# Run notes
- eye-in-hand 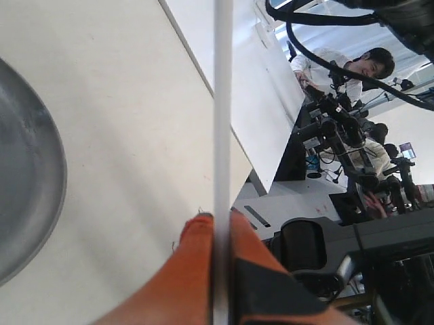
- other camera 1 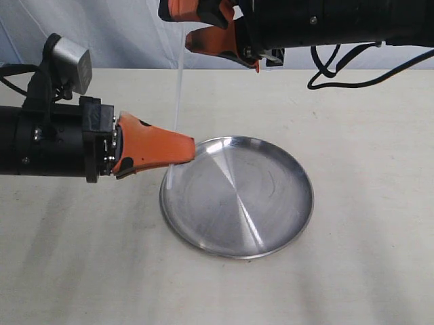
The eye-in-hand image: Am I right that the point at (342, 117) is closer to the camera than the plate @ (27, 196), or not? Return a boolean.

false

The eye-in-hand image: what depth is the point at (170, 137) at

Roughly 0.578 m.

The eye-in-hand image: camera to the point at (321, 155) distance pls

Approximately 1.463 m.

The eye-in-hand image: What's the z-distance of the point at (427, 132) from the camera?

Approximately 4.086 m.

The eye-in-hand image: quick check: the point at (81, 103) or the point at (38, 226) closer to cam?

The nearer one is the point at (38, 226).

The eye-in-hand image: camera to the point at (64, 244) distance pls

Around 0.335 m.

